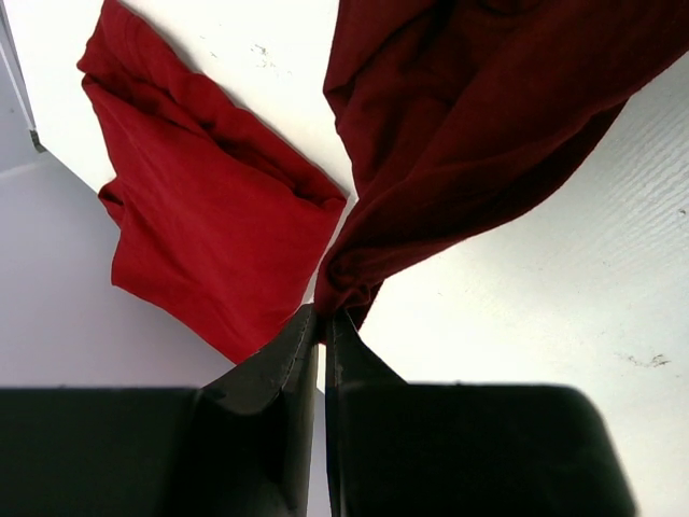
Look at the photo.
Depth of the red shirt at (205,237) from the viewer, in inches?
The depth is 12.6in.
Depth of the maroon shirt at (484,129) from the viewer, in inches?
The depth is 6.2in.
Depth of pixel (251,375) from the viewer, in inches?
The depth is 3.3in.
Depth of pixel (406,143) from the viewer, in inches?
The depth is 7.5in.
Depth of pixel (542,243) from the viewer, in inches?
The depth is 8.5in.
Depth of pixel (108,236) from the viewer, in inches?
The depth is 20.7in.
